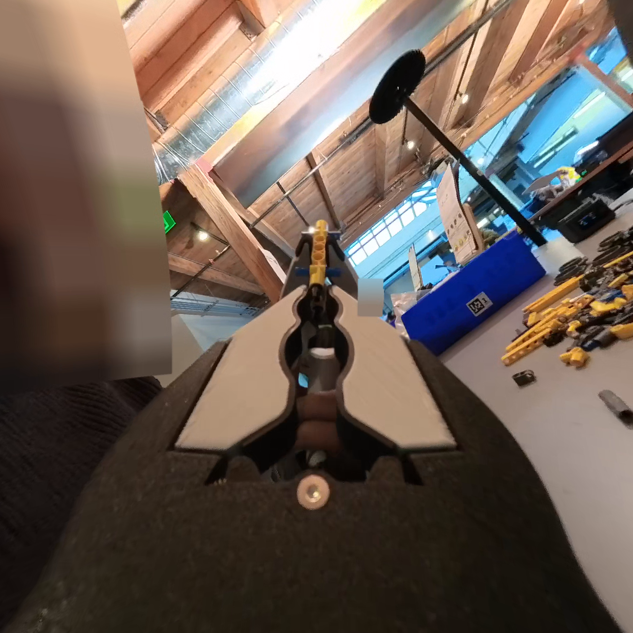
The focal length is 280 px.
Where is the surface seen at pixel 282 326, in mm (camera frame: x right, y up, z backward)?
(-13, -4, -103)

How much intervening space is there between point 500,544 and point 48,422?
0.271 m

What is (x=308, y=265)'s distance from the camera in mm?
163

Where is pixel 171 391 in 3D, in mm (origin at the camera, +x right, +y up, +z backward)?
(-40, -20, -78)

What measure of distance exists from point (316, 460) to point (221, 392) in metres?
0.152

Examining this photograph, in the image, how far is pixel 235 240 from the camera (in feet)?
7.497

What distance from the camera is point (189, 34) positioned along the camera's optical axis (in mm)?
2181

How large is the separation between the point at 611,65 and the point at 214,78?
666.9cm

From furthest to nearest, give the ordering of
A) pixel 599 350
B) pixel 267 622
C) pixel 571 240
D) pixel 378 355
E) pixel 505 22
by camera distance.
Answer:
pixel 505 22 > pixel 571 240 > pixel 599 350 > pixel 378 355 > pixel 267 622

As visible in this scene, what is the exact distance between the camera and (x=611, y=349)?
0.638 feet

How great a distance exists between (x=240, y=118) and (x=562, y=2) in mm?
5972

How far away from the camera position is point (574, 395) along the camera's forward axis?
0.589ft

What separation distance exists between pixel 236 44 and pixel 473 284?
3053 mm

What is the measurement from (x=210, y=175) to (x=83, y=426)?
286.7 cm

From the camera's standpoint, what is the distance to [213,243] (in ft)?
14.591

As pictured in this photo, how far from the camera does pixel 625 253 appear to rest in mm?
317

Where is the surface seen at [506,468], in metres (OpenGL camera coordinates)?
(0.040, -0.032, -0.059)

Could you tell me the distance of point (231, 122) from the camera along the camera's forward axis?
2.088 meters

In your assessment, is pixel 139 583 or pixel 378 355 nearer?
pixel 139 583

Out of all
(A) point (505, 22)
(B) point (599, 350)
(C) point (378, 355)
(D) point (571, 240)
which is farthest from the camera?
(A) point (505, 22)

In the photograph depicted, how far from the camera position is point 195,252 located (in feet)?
14.395

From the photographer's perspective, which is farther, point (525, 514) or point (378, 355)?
point (378, 355)

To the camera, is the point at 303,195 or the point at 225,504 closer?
the point at 225,504
